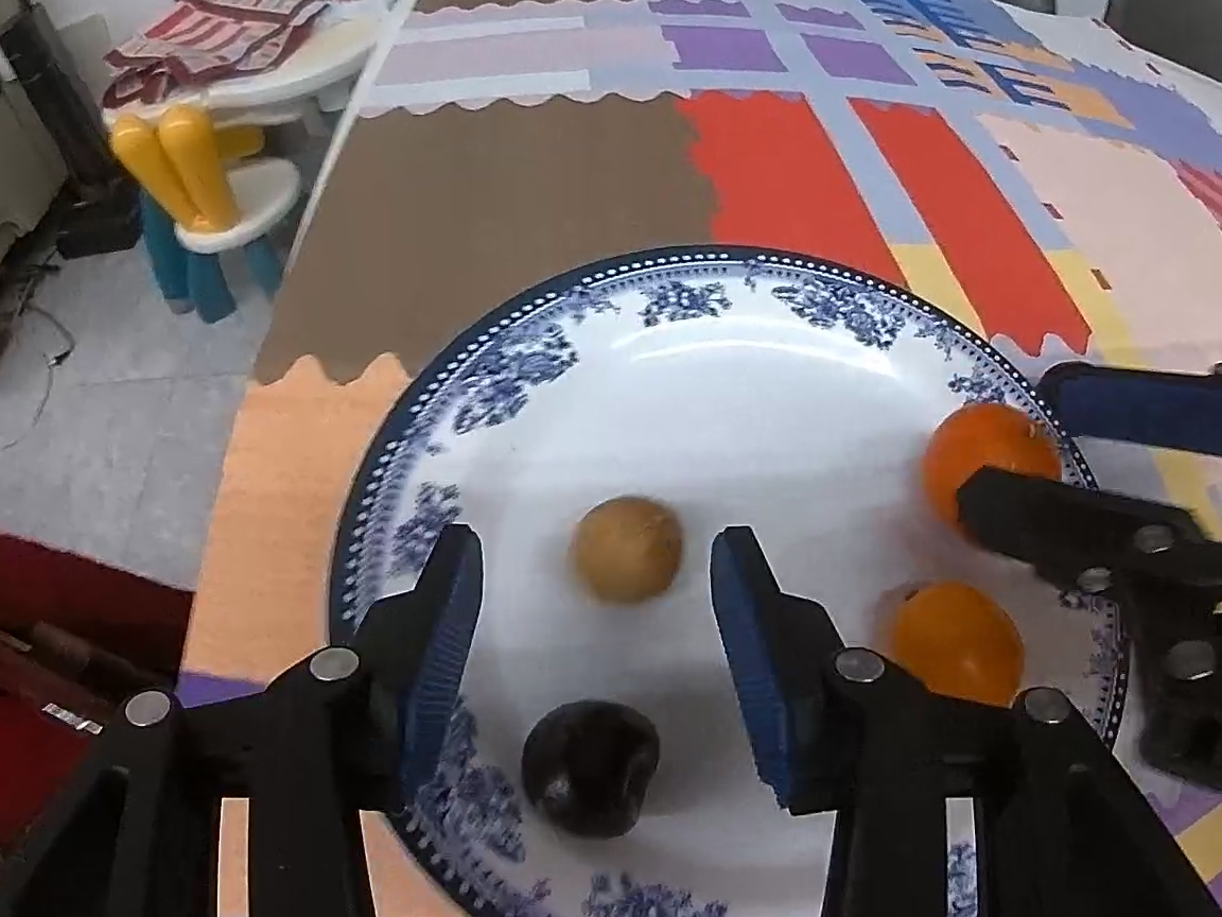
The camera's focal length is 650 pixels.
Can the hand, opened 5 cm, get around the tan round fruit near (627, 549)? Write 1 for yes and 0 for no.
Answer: 1
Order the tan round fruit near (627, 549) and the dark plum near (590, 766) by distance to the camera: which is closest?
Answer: dark plum
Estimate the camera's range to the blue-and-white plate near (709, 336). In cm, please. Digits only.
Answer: 20.2
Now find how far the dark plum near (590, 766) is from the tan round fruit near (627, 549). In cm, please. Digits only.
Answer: 5.0
